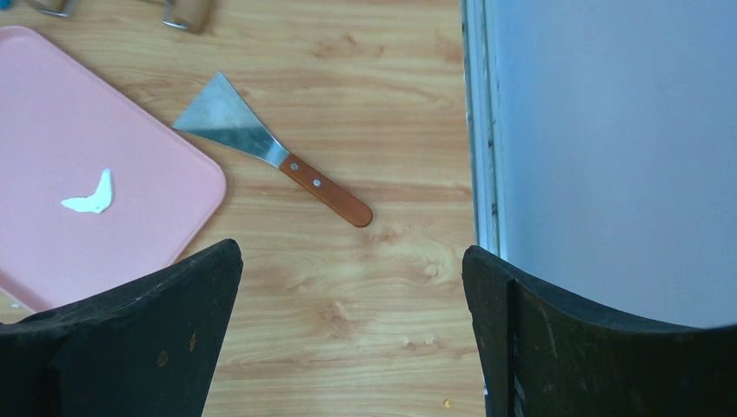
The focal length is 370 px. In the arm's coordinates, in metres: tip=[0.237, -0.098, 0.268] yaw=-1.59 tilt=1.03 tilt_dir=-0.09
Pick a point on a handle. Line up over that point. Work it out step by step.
Handle: at (326, 190)
Spot straight below the gripper: (334, 258)
Error right in the picture ~ -0.009 m
Error up in the picture ~ 0.073 m
Picture right, in the arm's axes = (cos(yaw), sin(yaw)) = (cos(-1.59), sin(-1.59)) = (-0.019, -1.000)
Picture up, in the arm's axes = (-sin(yaw), cos(yaw)) = (1.000, -0.019)
Move = error right * picture right + error up * picture up = -0.009 * (-0.019, -1.000) + 0.073 * (1.000, -0.019) = (0.073, 0.008) m
Goal = tip + move = (0.237, -0.098) + (0.073, 0.008) = (0.310, -0.090) m
Length of the move = sqrt(0.073**2 + 0.008**2) = 0.073 m
Already lined up (within 0.02 m)? 0.073 >= 0.02, so no
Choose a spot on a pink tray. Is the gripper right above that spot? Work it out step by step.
Pink tray: at (77, 130)
Spot straight below the gripper: (334, 258)
Error right in the picture ~ -0.277 m
Error up in the picture ~ 0.138 m
Picture right, in the arm's axes = (cos(yaw), sin(yaw)) = (cos(-1.59), sin(-1.59)) = (-0.019, -1.000)
Picture up, in the arm's axes = (-sin(yaw), cos(yaw)) = (1.000, -0.019)
Move = error right * picture right + error up * picture up = -0.277 * (-0.019, -1.000) + 0.138 * (1.000, -0.019) = (0.143, 0.274) m
Goal = tip + move = (0.237, -0.098) + (0.143, 0.274) = (0.380, 0.176) m
Length of the move = sqrt(0.143**2 + 0.274**2) = 0.309 m
Lined up (within 0.02 m)? 0.309 >= 0.02, so no
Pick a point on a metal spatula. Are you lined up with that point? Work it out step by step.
Metal spatula: at (218, 117)
Spot straight below the gripper: (334, 258)
Error right in the picture ~ -0.130 m
Error up in the picture ~ 0.158 m
Picture right, in the arm's axes = (cos(yaw), sin(yaw)) = (cos(-1.59), sin(-1.59)) = (-0.019, -1.000)
Picture up, in the arm's axes = (-sin(yaw), cos(yaw)) = (1.000, -0.019)
Move = error right * picture right + error up * picture up = -0.130 * (-0.019, -1.000) + 0.158 * (1.000, -0.019) = (0.160, 0.127) m
Goal = tip + move = (0.237, -0.098) + (0.160, 0.127) = (0.397, 0.029) m
Length of the move = sqrt(0.160**2 + 0.127**2) = 0.204 m
Lined up (within 0.02 m)? 0.204 >= 0.02, so no
